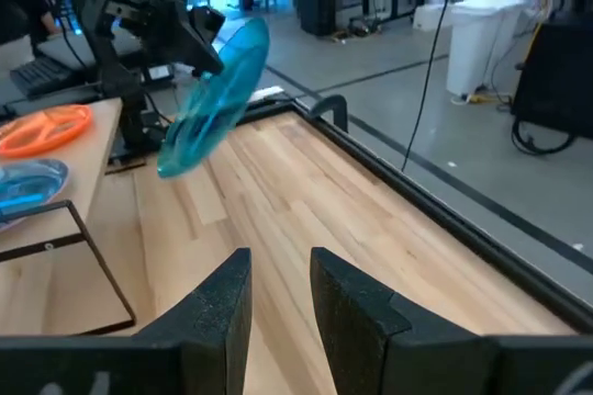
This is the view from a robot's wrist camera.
the blue plate at column 215, row 104 lateral side vs the fingertips - Left
the blue plate at column 215, row 104 forward separation from the jaw tips along the gripper's pointing direction - 24.7 centimeters
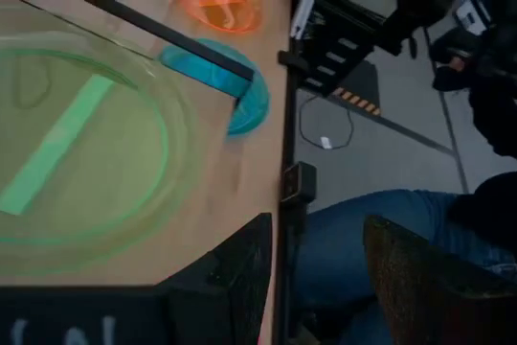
the green strip at column 19, row 192 lateral side vs the fingertips - Left
the green strip at column 19, row 192 forward separation from the jaw tips along the gripper's pointing direction - 5.3 centimeters
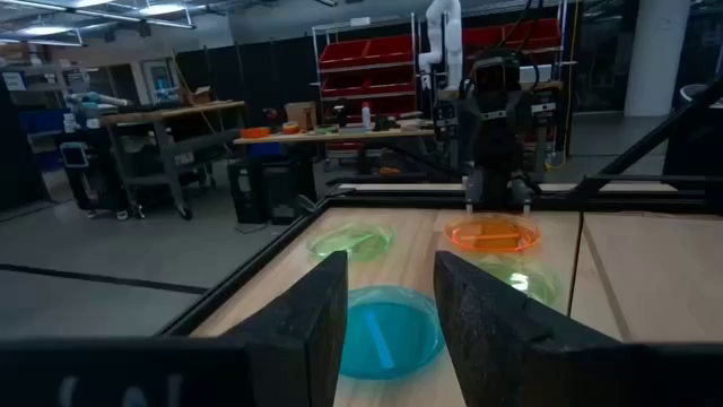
the blue plate at column 395, row 339 forward separation from the jaw tips along the gripper's pointing direction - 23.0 centimeters
